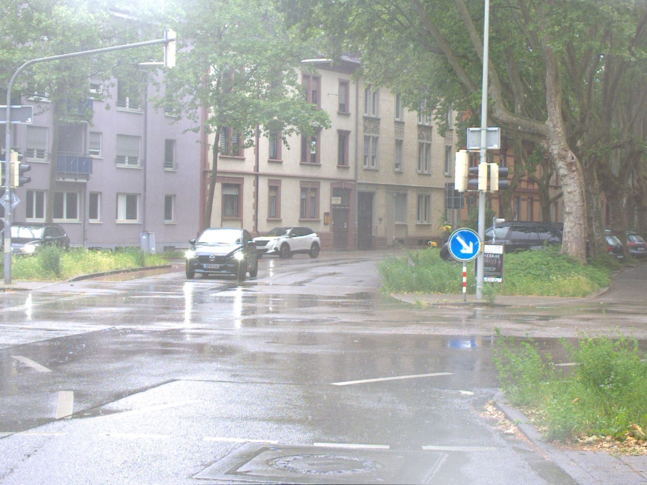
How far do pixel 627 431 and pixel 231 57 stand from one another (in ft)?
180

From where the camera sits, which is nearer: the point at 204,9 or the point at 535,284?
the point at 535,284

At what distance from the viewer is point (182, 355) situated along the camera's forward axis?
47.2 feet

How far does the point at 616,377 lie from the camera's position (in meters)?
11.0

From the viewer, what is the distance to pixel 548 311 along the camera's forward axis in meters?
27.4

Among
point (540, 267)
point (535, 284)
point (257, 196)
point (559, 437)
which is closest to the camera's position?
point (559, 437)

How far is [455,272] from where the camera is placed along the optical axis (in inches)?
1317

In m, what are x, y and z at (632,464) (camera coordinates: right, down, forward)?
(1.94, 1.39, 8.76)

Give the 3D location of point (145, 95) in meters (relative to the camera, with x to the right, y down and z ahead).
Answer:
(-7.12, -5.83, 55.37)

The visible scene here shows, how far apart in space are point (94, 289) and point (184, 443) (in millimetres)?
21468

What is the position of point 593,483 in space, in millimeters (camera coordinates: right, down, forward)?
(1603, 1421, 8267)

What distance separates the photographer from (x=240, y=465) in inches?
331

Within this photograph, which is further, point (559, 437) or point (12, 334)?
point (12, 334)

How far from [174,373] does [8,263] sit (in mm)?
23060

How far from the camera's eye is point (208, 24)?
65.7m

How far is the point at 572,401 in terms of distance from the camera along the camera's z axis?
1066cm

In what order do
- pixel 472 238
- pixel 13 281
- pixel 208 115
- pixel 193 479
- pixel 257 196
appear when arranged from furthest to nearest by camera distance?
1. pixel 257 196
2. pixel 208 115
3. pixel 13 281
4. pixel 472 238
5. pixel 193 479

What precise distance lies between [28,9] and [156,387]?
44.7 m

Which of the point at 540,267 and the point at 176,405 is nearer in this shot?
the point at 176,405

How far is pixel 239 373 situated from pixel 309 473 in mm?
4699

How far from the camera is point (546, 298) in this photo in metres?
30.6

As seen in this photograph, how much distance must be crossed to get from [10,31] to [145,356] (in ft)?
157

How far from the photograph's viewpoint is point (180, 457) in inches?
347
